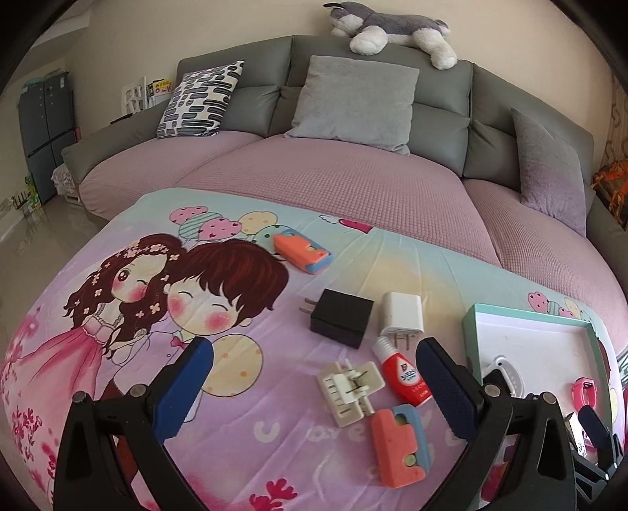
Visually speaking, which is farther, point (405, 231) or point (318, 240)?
point (405, 231)

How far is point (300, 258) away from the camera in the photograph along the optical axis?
0.280m

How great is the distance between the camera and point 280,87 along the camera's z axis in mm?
830

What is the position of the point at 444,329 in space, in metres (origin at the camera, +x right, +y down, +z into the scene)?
(0.145, 0.064, 0.231)

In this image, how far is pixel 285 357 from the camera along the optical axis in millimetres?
207

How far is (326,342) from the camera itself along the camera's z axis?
0.220 m

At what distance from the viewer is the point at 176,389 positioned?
0.070m

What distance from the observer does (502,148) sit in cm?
59.7

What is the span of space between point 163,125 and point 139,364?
1.116 meters

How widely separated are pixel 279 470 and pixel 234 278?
20.4 cm

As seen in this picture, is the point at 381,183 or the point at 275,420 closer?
the point at 275,420

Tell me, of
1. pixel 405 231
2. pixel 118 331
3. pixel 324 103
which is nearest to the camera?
pixel 118 331

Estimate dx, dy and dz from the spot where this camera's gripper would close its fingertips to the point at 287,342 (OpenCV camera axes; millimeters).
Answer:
(-24, 32, 87)

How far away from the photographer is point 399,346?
0.707ft

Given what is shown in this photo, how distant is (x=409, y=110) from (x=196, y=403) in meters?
0.902

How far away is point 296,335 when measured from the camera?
0.224 meters

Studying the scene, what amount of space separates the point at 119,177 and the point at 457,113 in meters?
1.277

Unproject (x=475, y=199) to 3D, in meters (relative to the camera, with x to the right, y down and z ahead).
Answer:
(0.507, -0.222, 0.605)

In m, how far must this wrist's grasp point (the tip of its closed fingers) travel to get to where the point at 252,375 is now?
0.100

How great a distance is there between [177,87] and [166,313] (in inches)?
46.21

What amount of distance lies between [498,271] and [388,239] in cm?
19.6

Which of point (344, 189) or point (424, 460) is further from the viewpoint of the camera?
point (344, 189)

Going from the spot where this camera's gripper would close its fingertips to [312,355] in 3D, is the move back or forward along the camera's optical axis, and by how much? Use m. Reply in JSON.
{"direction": "forward", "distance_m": 0.080}

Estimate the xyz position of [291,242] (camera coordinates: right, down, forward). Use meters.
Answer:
(-0.026, -0.035, 0.294)

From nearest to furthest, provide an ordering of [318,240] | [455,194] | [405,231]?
[318,240] < [405,231] < [455,194]

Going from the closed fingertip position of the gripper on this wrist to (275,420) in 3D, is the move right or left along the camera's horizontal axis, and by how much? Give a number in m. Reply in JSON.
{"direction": "left", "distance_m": 0.030}

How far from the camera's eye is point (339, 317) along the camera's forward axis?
0.694 feet
